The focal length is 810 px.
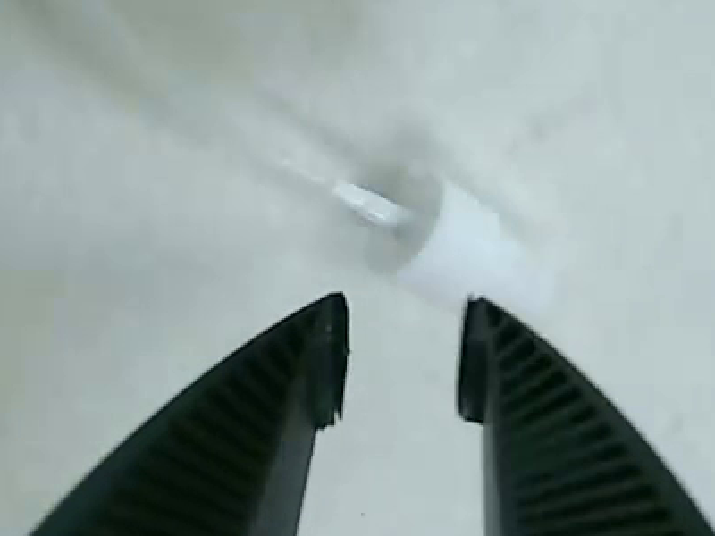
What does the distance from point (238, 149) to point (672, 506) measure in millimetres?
106

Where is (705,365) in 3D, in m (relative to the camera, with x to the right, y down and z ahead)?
(0.097, 0.027, 0.225)

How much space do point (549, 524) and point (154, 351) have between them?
115mm

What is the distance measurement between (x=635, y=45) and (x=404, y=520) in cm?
14.1

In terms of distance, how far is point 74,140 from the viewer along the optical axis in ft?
0.503

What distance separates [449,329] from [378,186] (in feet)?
0.148

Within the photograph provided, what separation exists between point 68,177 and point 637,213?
0.421 feet

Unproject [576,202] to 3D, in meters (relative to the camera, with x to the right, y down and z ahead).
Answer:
(0.051, -0.015, 0.188)

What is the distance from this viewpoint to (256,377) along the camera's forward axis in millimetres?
116

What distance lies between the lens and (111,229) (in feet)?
0.540

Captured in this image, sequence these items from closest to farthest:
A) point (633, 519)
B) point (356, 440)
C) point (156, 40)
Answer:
1. point (633, 519)
2. point (156, 40)
3. point (356, 440)

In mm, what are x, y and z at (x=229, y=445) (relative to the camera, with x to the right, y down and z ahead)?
(-16, 22, 103)

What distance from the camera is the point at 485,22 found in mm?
161

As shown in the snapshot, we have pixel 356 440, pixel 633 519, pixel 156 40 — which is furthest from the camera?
pixel 356 440

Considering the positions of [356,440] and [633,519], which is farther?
[356,440]

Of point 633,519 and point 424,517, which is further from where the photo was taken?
point 424,517

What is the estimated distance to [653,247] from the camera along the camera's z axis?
0.655 feet

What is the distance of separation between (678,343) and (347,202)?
0.345 ft

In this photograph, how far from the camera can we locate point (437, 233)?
184 mm

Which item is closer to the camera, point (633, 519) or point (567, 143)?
point (633, 519)

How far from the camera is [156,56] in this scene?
0.488ft

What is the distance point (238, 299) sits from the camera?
0.592 ft

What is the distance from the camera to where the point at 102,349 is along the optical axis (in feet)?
0.587
